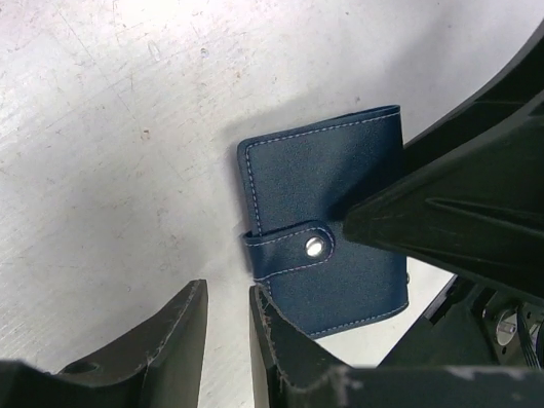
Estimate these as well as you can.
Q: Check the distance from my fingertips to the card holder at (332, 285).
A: roughly 2.5 in
